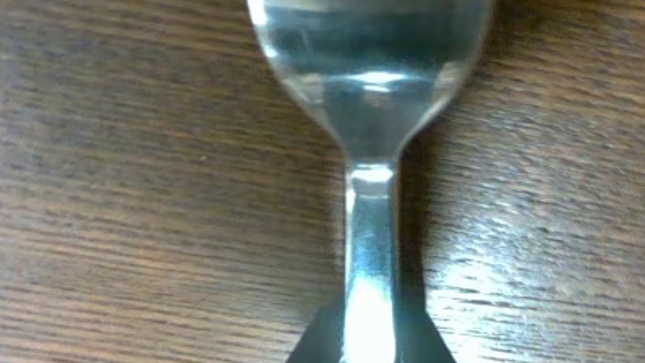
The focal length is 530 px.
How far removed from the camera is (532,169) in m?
0.081

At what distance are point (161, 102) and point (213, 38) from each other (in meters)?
0.013

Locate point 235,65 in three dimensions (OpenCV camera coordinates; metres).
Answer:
(-0.013, -0.017, 0.078)

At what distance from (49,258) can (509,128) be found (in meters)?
0.082

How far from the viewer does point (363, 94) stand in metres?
0.073

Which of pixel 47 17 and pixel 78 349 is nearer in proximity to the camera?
pixel 47 17

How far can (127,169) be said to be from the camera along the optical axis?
0.088 metres

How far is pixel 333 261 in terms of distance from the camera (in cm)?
9.2

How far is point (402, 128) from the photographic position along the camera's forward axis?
0.249 feet

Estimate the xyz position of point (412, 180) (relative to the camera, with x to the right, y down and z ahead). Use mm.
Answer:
(15, 0, 84)

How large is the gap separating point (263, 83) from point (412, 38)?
0.92 inches

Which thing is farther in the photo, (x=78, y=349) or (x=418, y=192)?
(x=78, y=349)

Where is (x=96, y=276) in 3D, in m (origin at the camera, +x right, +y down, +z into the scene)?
(-0.040, 0.017, 0.099)

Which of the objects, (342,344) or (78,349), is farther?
(78,349)

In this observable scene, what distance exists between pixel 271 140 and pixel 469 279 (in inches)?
1.66

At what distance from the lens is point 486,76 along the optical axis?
0.075 m

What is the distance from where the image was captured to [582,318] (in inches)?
3.69

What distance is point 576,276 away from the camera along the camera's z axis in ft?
0.294

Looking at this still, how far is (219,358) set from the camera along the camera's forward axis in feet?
0.347

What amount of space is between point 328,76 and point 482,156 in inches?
1.09

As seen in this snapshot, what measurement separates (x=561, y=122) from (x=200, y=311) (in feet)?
0.233
